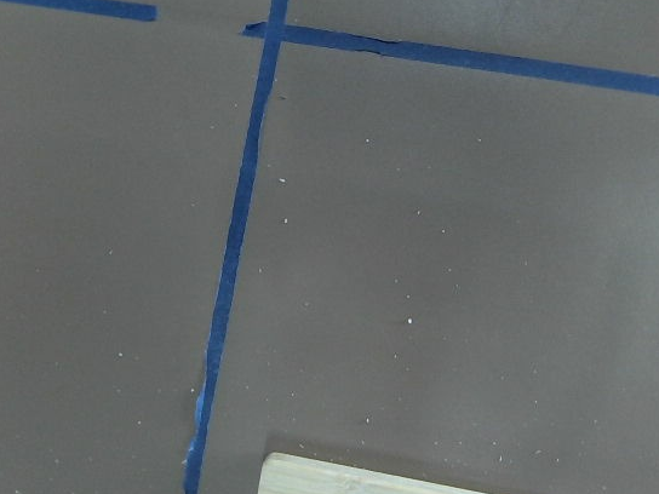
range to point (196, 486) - 0.33 m
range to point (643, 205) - 0.31 m
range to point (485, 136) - 0.32 m
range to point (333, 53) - 0.33 m
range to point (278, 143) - 0.33 m
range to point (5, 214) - 0.35 m
